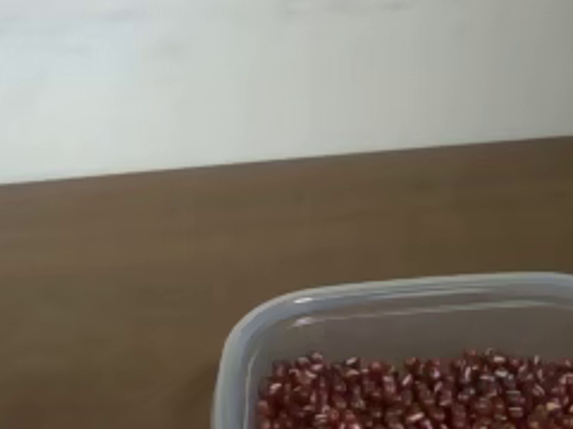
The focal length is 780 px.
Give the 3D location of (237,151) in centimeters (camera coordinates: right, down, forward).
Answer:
(-3.9, -5.0, 62.5)

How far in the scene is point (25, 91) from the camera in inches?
23.65

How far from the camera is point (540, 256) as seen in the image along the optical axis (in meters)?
0.466

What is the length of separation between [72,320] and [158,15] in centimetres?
24.6

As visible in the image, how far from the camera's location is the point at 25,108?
608 mm

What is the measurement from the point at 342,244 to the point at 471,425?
0.766ft

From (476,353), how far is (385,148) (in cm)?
32.9

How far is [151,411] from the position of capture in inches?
14.64

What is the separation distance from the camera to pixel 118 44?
23.05 inches

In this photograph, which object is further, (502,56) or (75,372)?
(502,56)

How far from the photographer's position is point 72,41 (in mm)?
584

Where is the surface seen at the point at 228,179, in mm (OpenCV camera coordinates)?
(-45, -26, 602)

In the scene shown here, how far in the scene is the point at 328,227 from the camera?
521 millimetres

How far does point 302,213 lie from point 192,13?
17.1 cm

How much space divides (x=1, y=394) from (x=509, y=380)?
9.99 inches

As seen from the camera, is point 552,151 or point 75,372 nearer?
point 75,372

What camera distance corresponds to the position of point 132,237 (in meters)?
0.535

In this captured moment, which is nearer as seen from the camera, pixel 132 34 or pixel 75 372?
pixel 75 372

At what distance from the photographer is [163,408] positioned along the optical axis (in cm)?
37.3

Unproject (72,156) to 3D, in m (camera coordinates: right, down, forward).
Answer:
(-0.172, -0.047, 0.625)

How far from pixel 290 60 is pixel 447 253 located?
20.5cm
